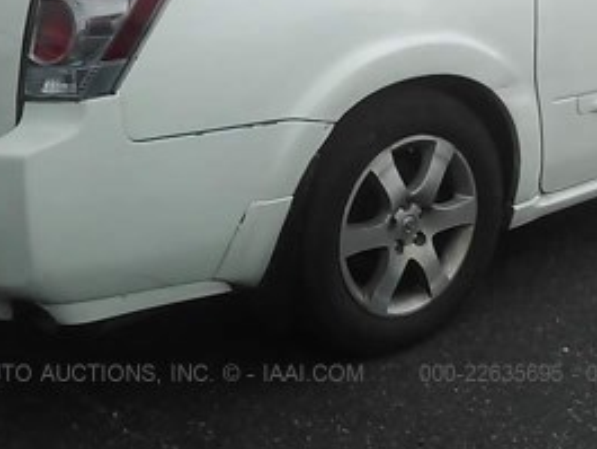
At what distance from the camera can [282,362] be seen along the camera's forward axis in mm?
3072

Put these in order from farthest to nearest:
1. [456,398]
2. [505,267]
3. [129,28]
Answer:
[505,267]
[456,398]
[129,28]

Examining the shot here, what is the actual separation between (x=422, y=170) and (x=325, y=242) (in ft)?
1.17

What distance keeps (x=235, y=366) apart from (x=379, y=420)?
1.51ft

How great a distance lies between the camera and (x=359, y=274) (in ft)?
9.93

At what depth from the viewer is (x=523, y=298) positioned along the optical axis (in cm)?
338

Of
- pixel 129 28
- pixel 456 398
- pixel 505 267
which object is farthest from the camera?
pixel 505 267

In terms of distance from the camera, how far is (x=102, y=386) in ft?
9.91

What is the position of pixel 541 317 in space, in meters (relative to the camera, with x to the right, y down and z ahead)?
(0.70, 0.26, 3.26)

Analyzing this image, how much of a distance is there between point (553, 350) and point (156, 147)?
1.26 meters

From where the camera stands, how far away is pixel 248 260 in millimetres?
2711

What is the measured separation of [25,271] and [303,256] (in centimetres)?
66

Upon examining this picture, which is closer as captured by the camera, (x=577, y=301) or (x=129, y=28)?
(x=129, y=28)

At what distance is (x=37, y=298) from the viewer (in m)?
2.54

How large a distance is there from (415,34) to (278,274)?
669 millimetres

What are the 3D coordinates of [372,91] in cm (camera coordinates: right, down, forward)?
(18, -32, 272)

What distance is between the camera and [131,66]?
2427 millimetres

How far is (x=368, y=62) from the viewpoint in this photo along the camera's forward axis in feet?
8.79

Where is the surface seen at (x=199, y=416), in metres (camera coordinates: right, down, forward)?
(-0.24, 0.46, 2.86)

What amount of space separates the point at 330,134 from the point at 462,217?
55 centimetres

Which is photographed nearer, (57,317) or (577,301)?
(57,317)

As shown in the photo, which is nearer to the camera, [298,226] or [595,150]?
[298,226]

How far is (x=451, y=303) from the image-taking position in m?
3.14
